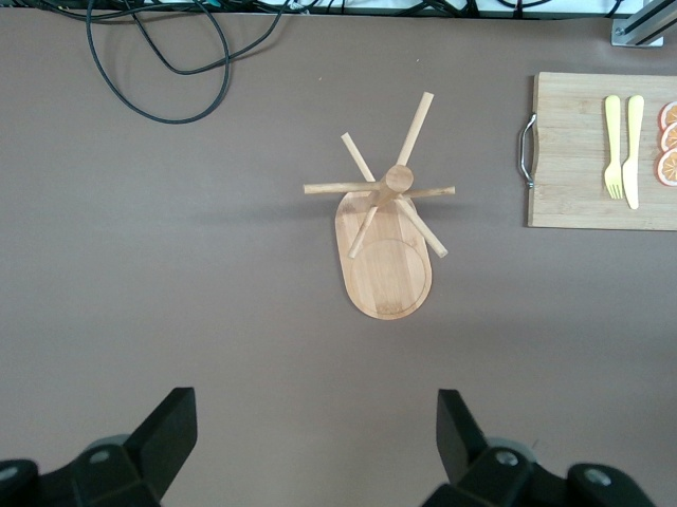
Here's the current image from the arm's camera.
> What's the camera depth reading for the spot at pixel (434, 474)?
roughly 67.5 centimetres
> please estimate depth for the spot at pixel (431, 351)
roughly 66.5 centimetres
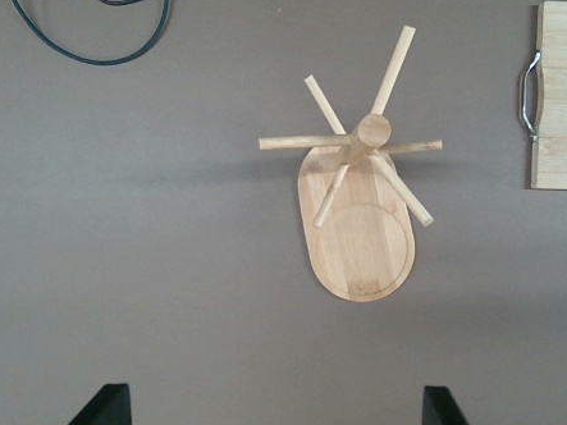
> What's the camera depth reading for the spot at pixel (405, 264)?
roughly 64.2 centimetres
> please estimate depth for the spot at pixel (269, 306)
roughly 65.9 centimetres
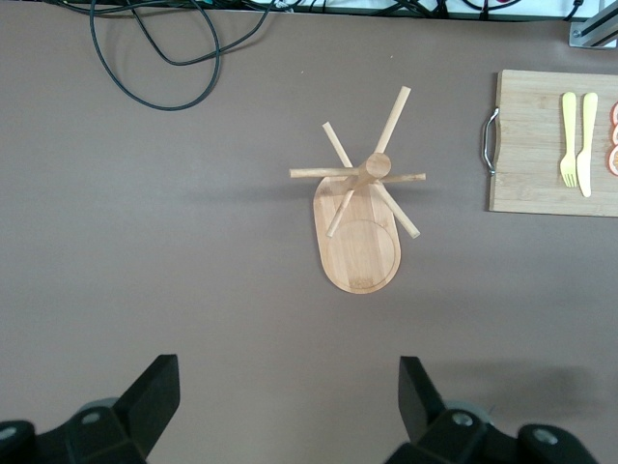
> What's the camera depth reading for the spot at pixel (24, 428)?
roughly 10.2 centimetres
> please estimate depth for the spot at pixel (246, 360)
roughly 66.4 centimetres
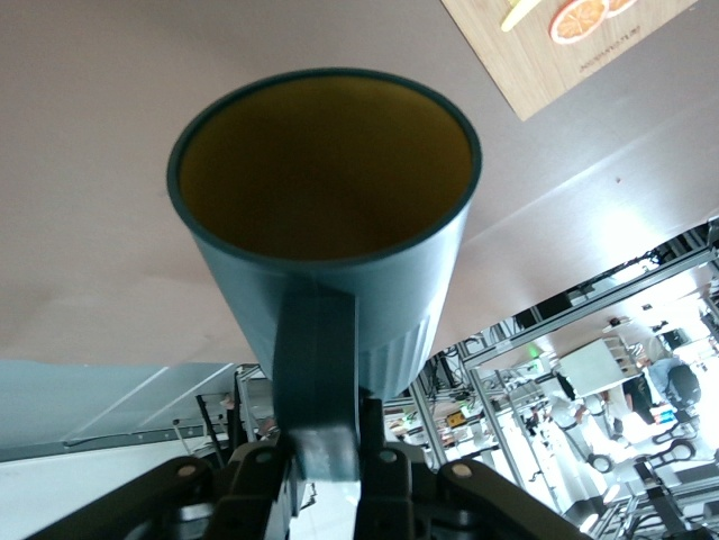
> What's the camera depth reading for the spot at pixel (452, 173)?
roughly 13.0 centimetres
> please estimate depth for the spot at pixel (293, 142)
roughly 14.9 centimetres
